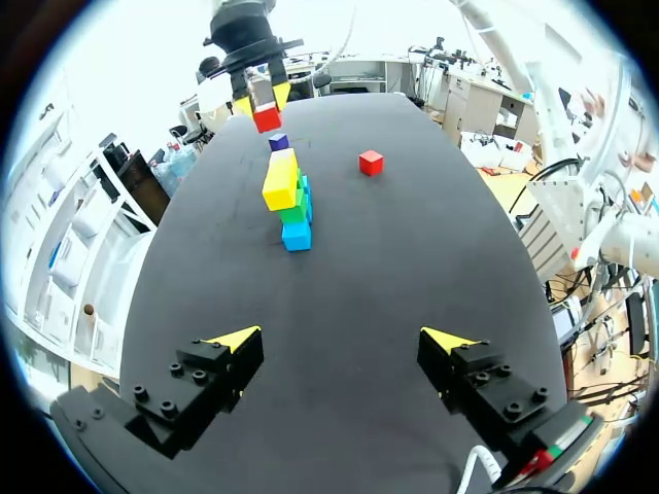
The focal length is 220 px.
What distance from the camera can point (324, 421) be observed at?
16.8 centimetres

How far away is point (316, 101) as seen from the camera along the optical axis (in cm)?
63.5

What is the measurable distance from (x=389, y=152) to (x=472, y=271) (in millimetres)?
285

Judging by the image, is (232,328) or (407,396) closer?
(407,396)

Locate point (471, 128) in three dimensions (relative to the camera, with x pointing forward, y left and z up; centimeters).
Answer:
(151.8, -123.7, 116.5)

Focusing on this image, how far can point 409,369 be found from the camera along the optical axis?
0.192 metres

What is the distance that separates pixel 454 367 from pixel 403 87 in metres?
3.166

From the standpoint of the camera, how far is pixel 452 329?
0.686ft

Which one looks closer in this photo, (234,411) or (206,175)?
(234,411)

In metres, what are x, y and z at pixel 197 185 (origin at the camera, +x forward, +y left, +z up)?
(0.410, 0.332, 0.154)

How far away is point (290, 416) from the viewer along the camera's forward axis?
0.172 m

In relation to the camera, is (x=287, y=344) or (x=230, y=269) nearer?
(x=287, y=344)

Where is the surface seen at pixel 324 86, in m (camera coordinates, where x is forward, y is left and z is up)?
(1.925, 0.166, 1.860)

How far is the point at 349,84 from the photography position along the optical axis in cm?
225.7

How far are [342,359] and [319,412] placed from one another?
63 mm

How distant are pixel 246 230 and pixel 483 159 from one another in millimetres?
2058

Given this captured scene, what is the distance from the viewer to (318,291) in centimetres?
25.0

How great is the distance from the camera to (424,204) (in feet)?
1.033

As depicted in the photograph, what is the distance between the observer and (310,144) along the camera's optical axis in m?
0.441

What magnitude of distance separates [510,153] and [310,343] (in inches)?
91.04

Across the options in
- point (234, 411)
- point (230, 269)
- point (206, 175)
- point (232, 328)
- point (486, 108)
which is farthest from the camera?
point (486, 108)

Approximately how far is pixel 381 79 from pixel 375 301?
2.873 metres

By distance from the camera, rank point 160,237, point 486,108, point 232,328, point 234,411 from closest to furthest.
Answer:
1. point 234,411
2. point 232,328
3. point 160,237
4. point 486,108
